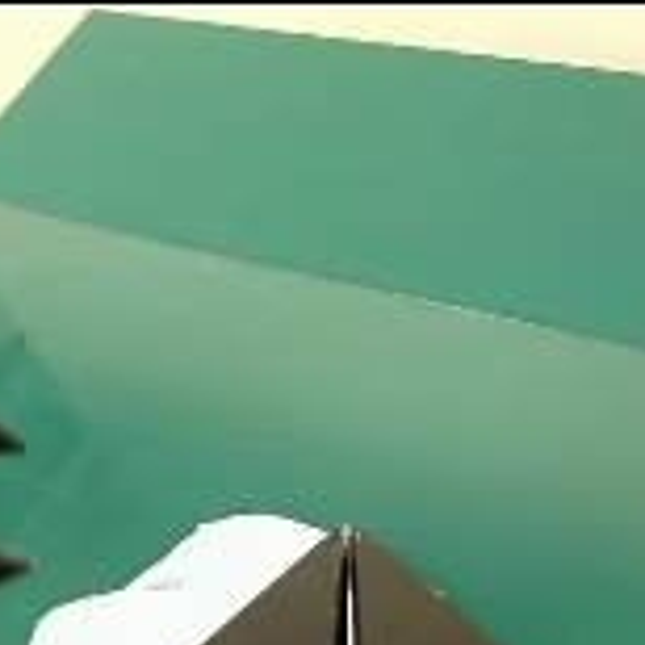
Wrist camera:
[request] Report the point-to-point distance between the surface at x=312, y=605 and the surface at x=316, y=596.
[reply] 0.003 m
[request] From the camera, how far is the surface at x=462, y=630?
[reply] 0.121 m
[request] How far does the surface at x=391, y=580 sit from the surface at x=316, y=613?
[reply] 0.016 m
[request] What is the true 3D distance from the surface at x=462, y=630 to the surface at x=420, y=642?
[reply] 0.007 m
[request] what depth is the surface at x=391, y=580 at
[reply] 0.140 m
